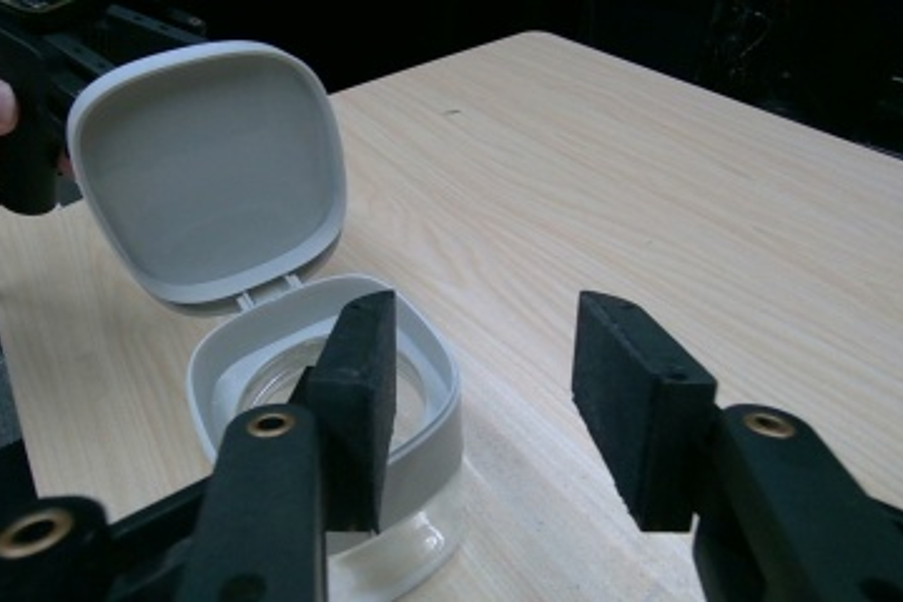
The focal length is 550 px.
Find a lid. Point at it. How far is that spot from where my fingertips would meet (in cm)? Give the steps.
Where the fingertips would meet: at (484, 332), depth ~ 11.2 cm
Lid: at (204, 161), depth ~ 16.4 cm
Ahead = object depth - fingertip depth = 16.4 - 11.2 = 5.2 cm
Right of the fingertips ~ -8.0 cm
Down from the fingertips ~ -4.8 cm
Distance = sqrt(ahead**2 + right**2 + down**2) = sqrt(5.2**2 + (-8.0)**2 + (-4.8)**2) = 10.7 cm
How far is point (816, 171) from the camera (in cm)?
41.7
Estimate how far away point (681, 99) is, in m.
0.514
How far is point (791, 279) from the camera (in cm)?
33.2
